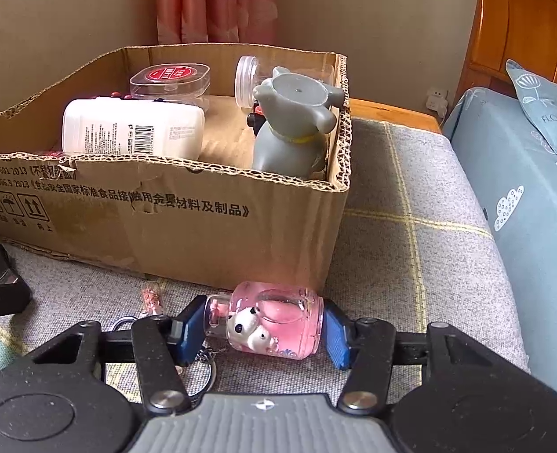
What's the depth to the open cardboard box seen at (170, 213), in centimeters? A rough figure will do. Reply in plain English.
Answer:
The open cardboard box seen at (170, 213) lies at roughly 13 cm from the camera.
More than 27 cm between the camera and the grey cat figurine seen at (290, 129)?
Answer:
Nope
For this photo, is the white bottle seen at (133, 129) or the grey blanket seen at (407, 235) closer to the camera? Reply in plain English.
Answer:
Between the white bottle seen at (133, 129) and the grey blanket seen at (407, 235), the one that comes first in depth is the white bottle.
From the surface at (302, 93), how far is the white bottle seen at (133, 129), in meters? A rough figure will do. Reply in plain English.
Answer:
The Euclidean distance from the surface at (302, 93) to the white bottle seen at (133, 129) measures 0.10 m.
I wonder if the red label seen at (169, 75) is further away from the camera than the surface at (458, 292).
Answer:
Yep
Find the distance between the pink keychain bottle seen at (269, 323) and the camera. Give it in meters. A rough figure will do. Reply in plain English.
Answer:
The depth of the pink keychain bottle seen at (269, 323) is 0.12 m.
